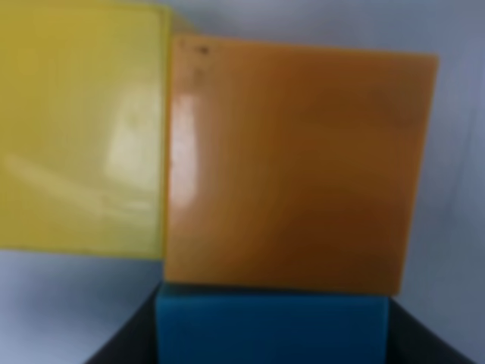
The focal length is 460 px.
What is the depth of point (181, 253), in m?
0.08
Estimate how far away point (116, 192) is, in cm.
8.2
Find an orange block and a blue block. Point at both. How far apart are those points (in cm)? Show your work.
Orange block: at (297, 142), depth: about 7.9 cm
Blue block: at (214, 327), depth: about 8.9 cm
Offset in the image plane: about 3.8 cm
Depth offset = 8.9 - 7.9 = 1.0 cm
Straight-line distance = sqrt(offset in the image plane^2 + depth offset^2) = sqrt(3.8^2 + 1.0^2) = 3.9 cm
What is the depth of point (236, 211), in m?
0.08
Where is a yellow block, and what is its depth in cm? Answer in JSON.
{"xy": [83, 68], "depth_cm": 7.8}
